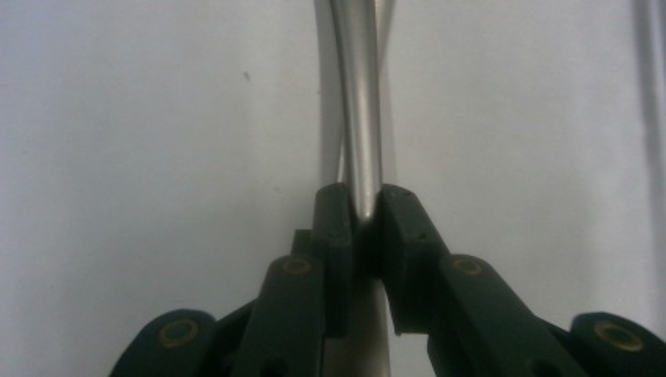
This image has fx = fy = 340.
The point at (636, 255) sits 0.13 metres from the camera.
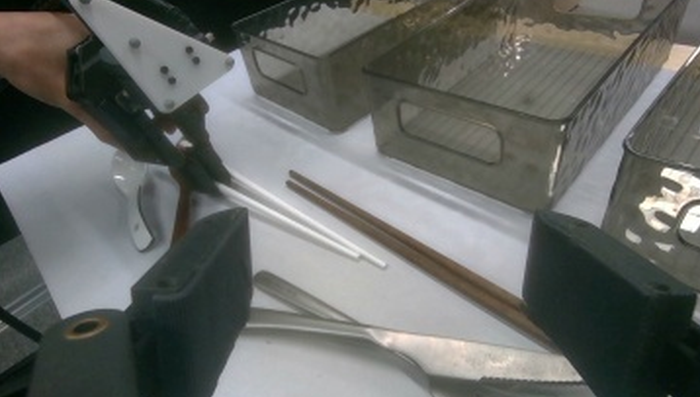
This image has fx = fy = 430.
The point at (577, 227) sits 0.09 metres from the camera.
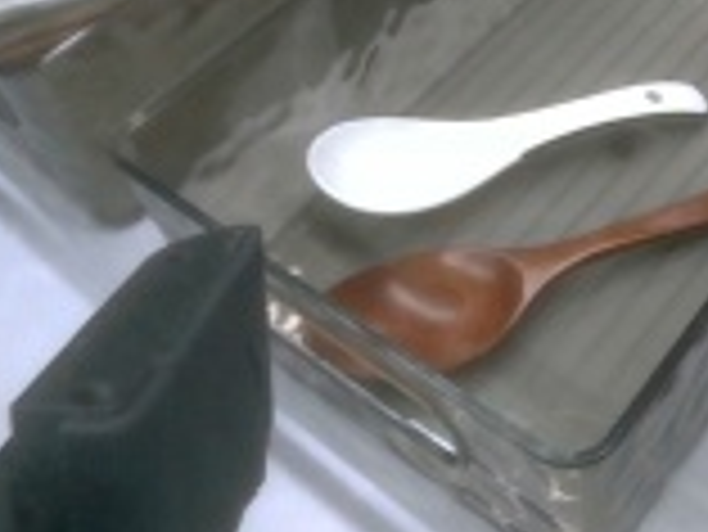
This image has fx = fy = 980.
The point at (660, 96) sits 0.31 metres from the camera.
